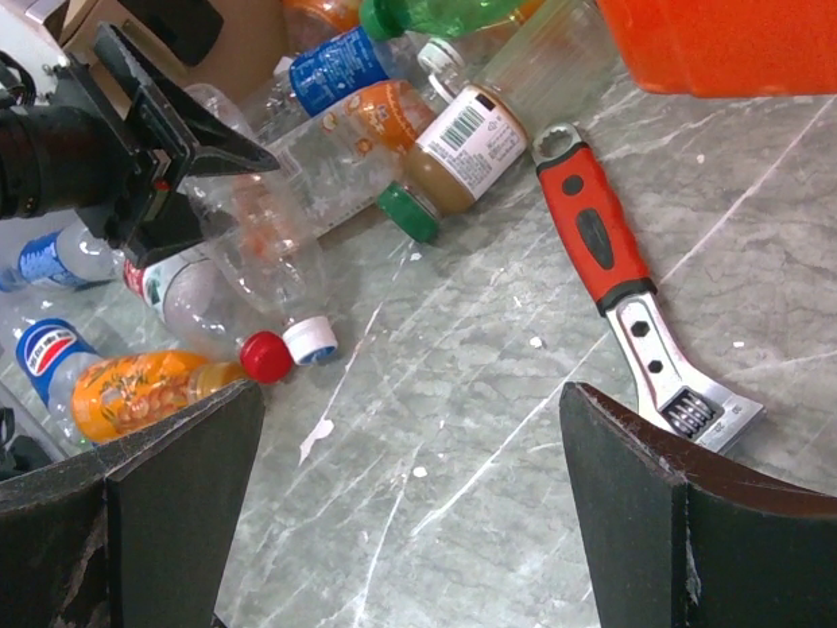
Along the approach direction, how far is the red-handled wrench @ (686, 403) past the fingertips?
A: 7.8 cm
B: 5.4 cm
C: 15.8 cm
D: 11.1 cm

B

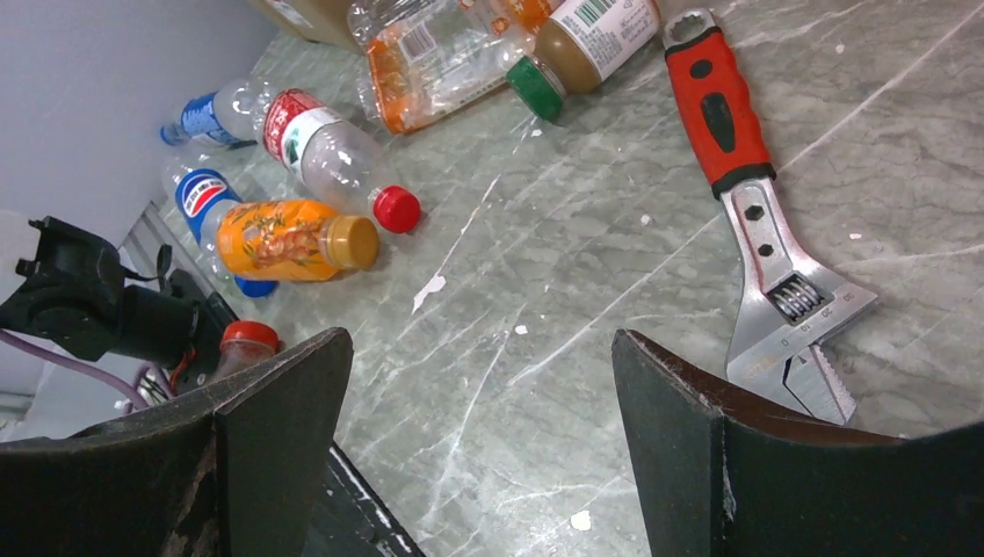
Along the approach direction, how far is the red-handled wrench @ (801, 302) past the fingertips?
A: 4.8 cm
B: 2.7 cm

A

